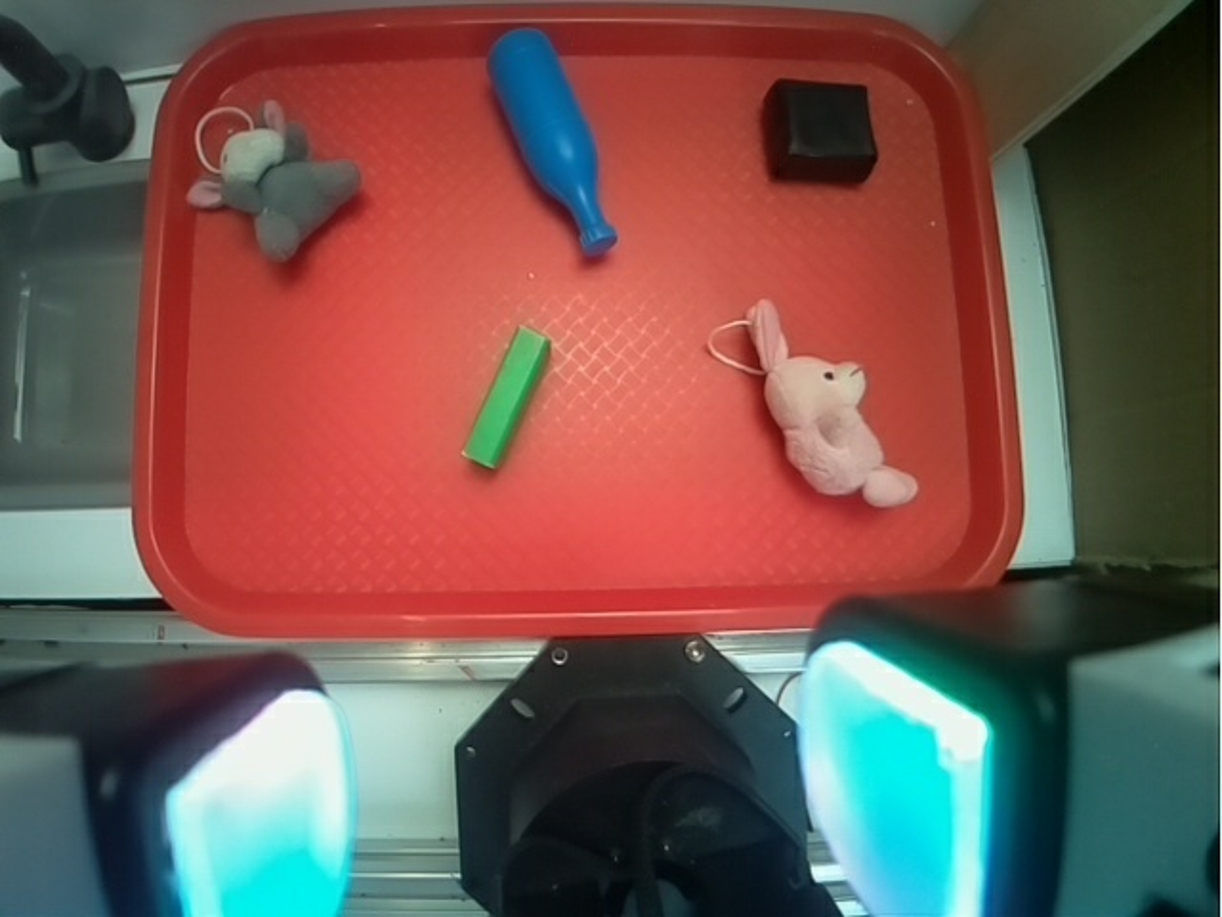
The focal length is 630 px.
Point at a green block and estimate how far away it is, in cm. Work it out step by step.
Pixel: (506, 396)
Edge pixels: (478, 465), (538, 333)
Span in the image = sqrt((538 - 478)^2 + (465 - 333)^2) = 145 px
Physical span: about 6.0 cm
Distance = focal length * physical span / span in the image = 630 * 6.0 / 145 = 26.1 cm
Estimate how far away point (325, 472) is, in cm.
27.8
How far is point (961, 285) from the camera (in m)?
0.294
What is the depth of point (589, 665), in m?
0.263
